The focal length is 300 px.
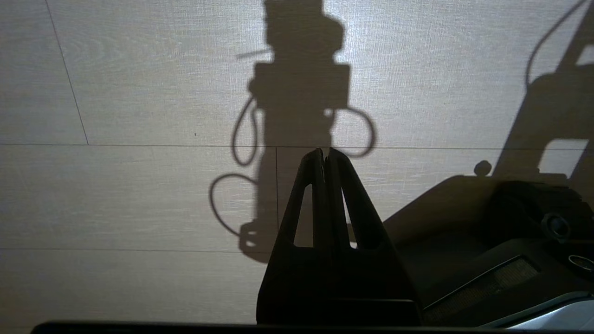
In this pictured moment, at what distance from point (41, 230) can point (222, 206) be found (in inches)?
13.09

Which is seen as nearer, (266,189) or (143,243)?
(266,189)

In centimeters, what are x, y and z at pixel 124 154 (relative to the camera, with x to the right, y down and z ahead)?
(-26.6, -2.6, 45.9)

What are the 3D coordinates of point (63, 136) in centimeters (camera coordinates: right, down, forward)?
(-35.5, -5.2, 45.1)

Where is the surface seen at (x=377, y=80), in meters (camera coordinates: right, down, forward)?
(0.109, -0.124, 0.412)

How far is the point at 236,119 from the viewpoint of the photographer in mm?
434

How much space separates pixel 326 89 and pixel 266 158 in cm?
13.4

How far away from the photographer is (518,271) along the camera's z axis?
28.3 cm

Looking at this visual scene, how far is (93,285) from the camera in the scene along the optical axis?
0.57 meters

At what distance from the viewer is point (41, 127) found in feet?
1.46

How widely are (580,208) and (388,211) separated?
9.26 inches

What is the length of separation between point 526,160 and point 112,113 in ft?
2.03

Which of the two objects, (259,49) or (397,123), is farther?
(397,123)

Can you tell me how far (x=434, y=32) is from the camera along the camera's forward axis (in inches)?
15.20

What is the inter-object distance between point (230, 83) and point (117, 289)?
1.503 feet

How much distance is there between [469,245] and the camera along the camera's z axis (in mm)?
459

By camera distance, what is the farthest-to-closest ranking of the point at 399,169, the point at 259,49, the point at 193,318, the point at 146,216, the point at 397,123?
the point at 193,318, the point at 146,216, the point at 399,169, the point at 397,123, the point at 259,49

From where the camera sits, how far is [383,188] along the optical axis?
475 millimetres

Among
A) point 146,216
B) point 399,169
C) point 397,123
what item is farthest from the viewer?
point 146,216

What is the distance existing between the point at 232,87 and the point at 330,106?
139mm

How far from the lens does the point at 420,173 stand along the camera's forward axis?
465 millimetres

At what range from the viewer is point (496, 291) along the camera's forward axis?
0.28m
